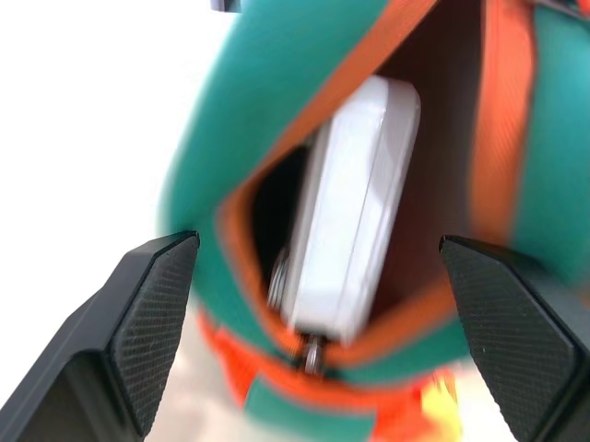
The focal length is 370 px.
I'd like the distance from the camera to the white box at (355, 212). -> Somewhere near 96 mm.
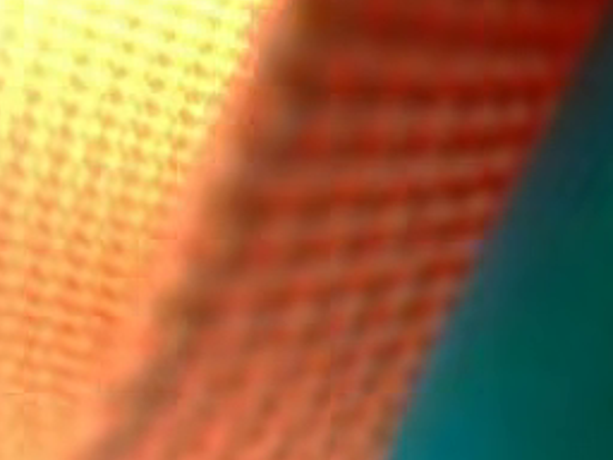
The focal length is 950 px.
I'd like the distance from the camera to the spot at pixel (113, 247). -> Somewhere near 120 mm.
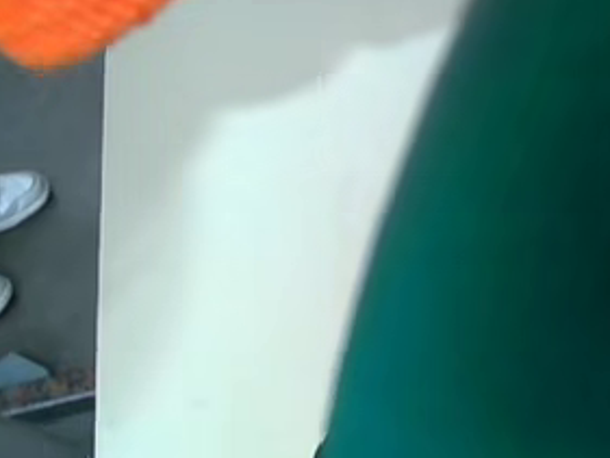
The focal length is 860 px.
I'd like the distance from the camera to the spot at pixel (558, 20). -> Somewhere near 54 mm.
